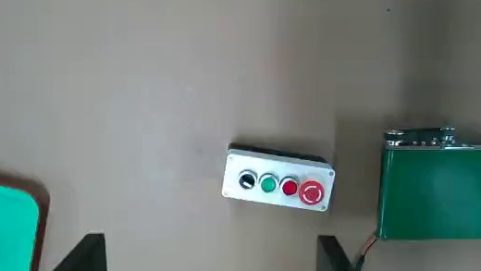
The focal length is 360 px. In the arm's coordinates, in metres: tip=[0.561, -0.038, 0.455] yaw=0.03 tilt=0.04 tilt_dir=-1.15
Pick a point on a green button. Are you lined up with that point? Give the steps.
Green button: pixel (269, 183)
Going straight down, the gripper lands at: (227, 109)
Error right in the picture ≈ 0.064 m
Error up in the picture ≈ -0.106 m
Picture right, in the arm's axes = (cos(yaw), sin(yaw)) = (cos(0.03), sin(0.03)) = (1.000, 0.030)
Picture up, in the arm's axes = (-sin(yaw), cos(yaw)) = (-0.030, 1.000)
Move = error right × picture right + error up × picture up = 0.064 × (1.000, 0.030) + (-0.106) × (-0.030, 1.000) = (0.067, -0.104) m
Target = tip + move = (0.561, -0.038) + (0.067, -0.104) = (0.628, -0.142) m
Distance to move = √(0.067² + (-0.104)²) = 0.124 m
Lined up (within 0.02 m)? 0.124 ≥ 0.02, so no
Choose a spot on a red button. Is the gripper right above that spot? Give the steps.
Red button: pixel (312, 190)
Going straight down, the gripper lands at: (227, 109)
Error right in the picture ≈ 0.128 m
Error up in the picture ≈ -0.115 m
Picture right, in the arm's axes = (cos(yaw), sin(yaw)) = (cos(0.03), sin(0.03)) = (1.000, 0.030)
Picture up, in the arm's axes = (-sin(yaw), cos(yaw)) = (-0.030, 1.000)
Move = error right × picture right + error up × picture up = 0.128 × (1.000, 0.030) + (-0.115) × (-0.030, 1.000) = (0.131, -0.111) m
Target = tip + move = (0.561, -0.038) + (0.131, -0.111) = (0.692, -0.149) m
Distance to move = √(0.131² + (-0.111)²) = 0.172 m
Lined up (within 0.02 m)? 0.172 ≥ 0.02, so no
